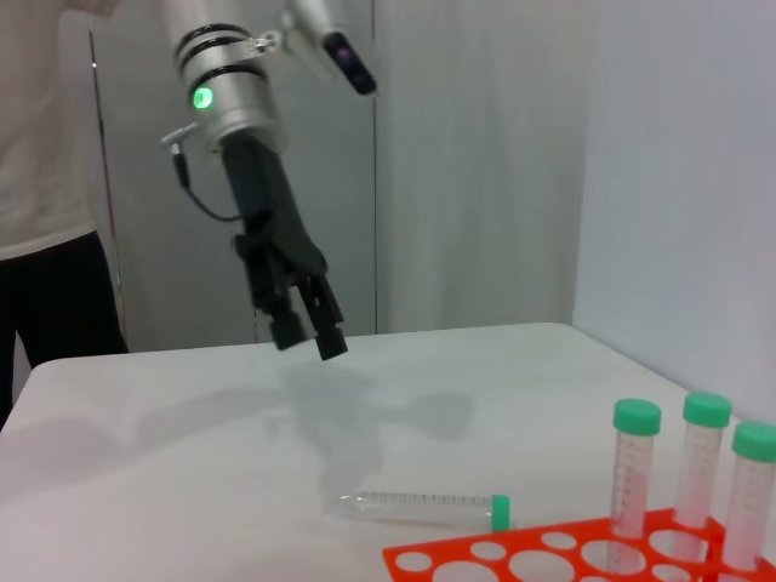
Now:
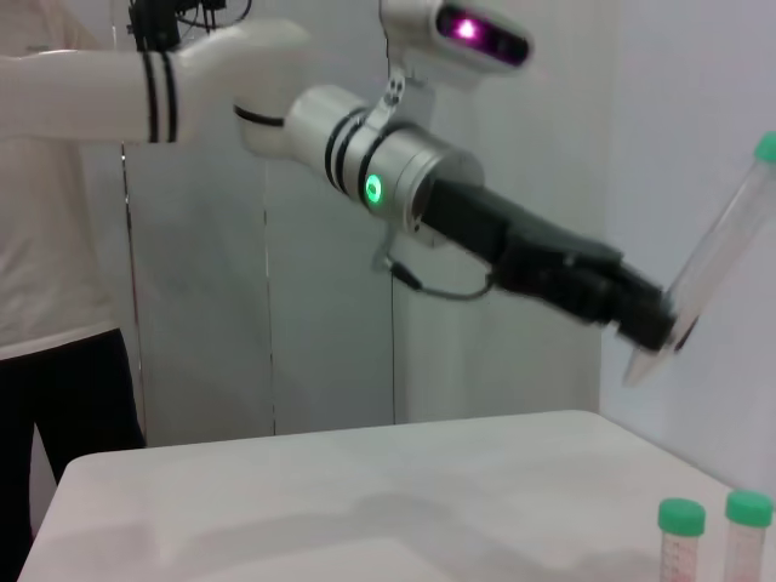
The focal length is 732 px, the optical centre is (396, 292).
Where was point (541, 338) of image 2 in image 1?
[520, 251]
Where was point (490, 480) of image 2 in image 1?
[459, 387]
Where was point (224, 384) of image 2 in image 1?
[205, 296]
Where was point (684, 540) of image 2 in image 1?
[639, 439]
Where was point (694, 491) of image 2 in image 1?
[660, 399]
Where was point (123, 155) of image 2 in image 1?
[93, 55]
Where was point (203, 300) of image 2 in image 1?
[180, 209]
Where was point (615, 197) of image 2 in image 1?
[599, 102]
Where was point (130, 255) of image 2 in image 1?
[104, 161]
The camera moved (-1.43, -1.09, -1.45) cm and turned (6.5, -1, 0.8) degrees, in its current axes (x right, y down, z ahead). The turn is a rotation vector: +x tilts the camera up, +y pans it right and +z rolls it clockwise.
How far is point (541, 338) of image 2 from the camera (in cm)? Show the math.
Same point in image 1: (520, 251)
Lens distortion: small
Corrected for the turn = (520, 251) rotated by (-6.5, 1, -0.8) degrees = (533, 332)
Shift in x = 533 − 541 = -8 px, too small to triangulate
Depth by eye ≈ 123.6 cm
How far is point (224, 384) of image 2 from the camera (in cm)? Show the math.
Same point in image 1: (205, 296)
Lens distortion: small
Corrected for the turn = (205, 296) rotated by (-6.5, 1, -0.8) degrees = (218, 382)
Shift in x = 218 − 224 = -6 px, too small to triangulate
Depth by eye ≈ 207.5 cm
